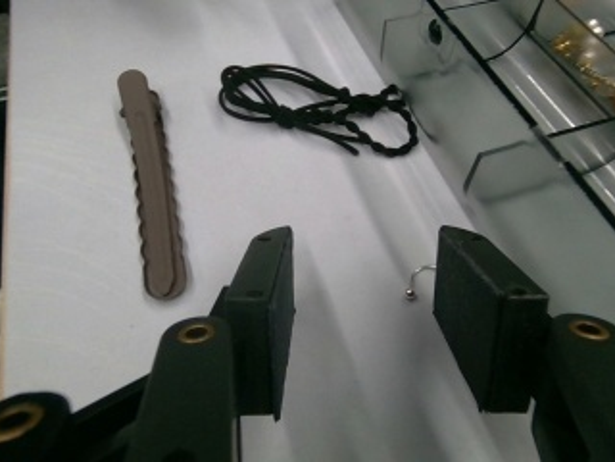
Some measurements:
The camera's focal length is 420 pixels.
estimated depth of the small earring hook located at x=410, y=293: 0.110 m
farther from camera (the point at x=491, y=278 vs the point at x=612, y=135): the point at x=612, y=135
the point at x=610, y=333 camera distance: 0.058 m
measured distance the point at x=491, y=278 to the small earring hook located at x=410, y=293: 0.046 m
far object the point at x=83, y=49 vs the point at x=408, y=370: the point at x=83, y=49
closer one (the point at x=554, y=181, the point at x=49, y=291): the point at x=554, y=181
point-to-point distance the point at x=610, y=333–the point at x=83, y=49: 0.192 m
